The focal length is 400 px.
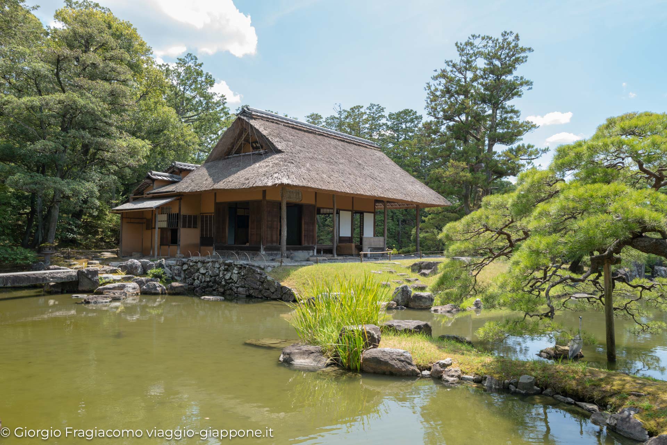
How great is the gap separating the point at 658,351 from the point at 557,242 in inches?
157

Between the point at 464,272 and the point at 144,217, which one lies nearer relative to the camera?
the point at 464,272

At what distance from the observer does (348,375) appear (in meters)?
5.46

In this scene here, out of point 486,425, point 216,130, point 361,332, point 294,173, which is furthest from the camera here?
point 216,130

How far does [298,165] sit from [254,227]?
3.14 m

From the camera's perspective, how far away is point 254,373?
5.47 meters

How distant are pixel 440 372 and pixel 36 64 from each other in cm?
1689

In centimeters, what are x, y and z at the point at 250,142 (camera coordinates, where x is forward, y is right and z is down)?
(1575, -324, -314)

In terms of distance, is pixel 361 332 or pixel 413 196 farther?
pixel 413 196

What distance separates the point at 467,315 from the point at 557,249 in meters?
6.32

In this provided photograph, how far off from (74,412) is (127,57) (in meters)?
17.4

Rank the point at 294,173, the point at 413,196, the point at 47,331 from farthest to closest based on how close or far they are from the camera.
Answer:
the point at 413,196 → the point at 294,173 → the point at 47,331

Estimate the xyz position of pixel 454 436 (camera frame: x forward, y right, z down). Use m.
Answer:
(3.78, 1.13, 2.00)

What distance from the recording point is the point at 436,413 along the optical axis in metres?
4.24

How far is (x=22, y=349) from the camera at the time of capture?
6484mm

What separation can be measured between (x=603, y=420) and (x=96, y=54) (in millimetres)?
20159

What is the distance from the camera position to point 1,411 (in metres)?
4.11

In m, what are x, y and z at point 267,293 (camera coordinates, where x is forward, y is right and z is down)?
(12.03, -1.97, 2.13)

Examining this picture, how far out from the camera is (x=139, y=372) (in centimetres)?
543

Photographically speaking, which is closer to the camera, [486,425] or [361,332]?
[486,425]

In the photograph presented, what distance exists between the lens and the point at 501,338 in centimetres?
663

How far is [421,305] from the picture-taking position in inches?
421

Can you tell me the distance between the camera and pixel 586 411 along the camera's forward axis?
14.0ft
